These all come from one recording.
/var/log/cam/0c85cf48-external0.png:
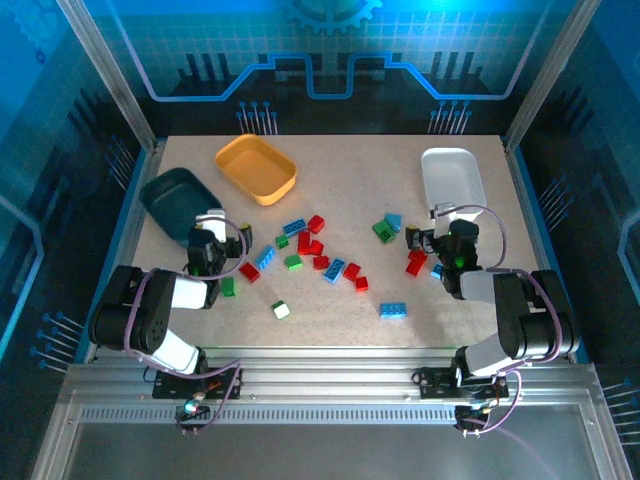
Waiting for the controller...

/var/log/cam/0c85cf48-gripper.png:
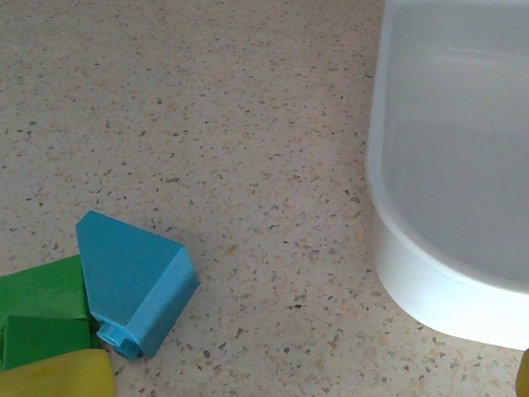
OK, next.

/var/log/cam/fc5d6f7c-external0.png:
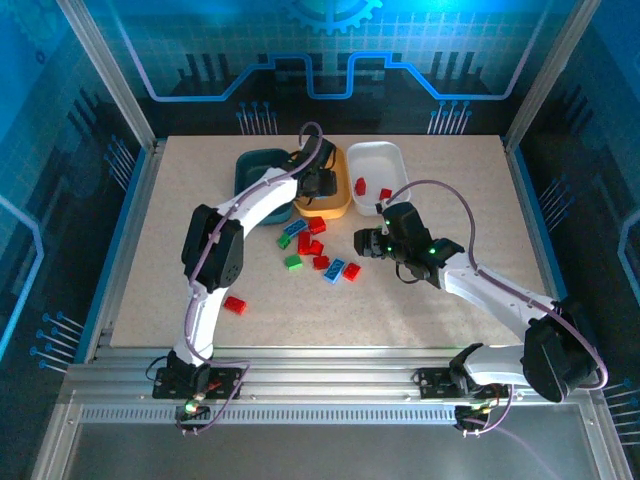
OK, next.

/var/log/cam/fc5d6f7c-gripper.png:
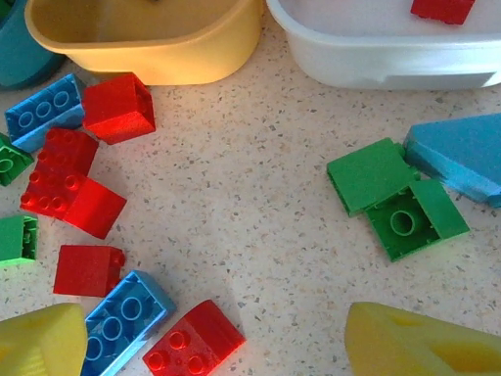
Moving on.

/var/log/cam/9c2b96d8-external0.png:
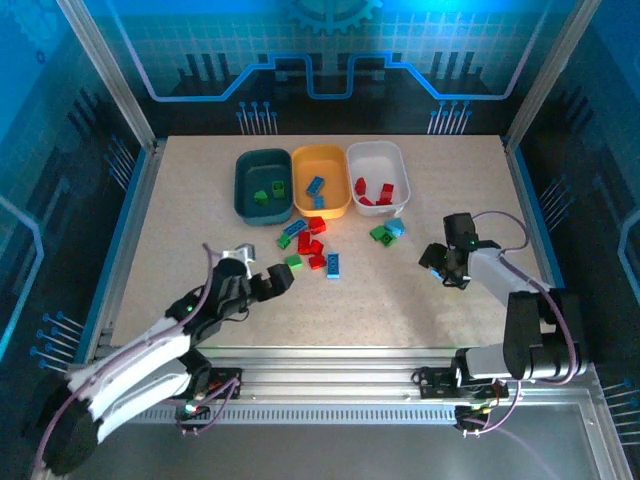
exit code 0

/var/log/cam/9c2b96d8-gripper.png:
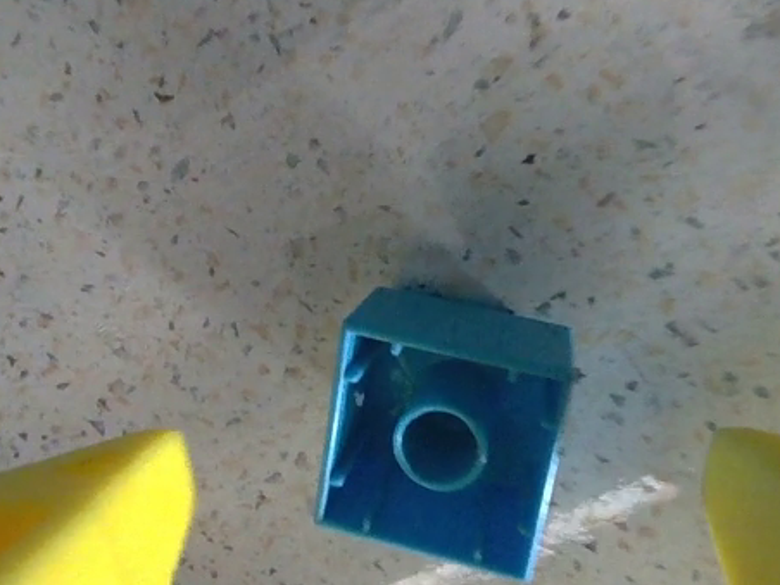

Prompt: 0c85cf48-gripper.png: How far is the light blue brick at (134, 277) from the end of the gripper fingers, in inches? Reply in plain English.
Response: The straight-line distance between the gripper tips and the light blue brick at (134, 277) is 3.6 in.

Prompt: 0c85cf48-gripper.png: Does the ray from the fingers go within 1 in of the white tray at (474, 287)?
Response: No

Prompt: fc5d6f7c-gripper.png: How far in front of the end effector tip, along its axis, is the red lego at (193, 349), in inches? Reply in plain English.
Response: The along-axis distance from the fingertips to the red lego at (193, 349) works out to 3.0 in.

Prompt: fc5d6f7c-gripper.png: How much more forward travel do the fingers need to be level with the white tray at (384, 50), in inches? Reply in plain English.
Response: The remaining forward travel before the fingers are even with the white tray at (384, 50) is 4.9 in.

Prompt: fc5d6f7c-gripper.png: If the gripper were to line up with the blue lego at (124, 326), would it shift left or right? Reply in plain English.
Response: The blue lego at (124, 326) lies to the gripper's left.

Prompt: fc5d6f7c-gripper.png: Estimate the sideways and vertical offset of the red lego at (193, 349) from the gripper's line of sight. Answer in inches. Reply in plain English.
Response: The lateral and vertical move bringing the gripper in line with the red lego at (193, 349) is 0.4 in left and 3.9 in down.

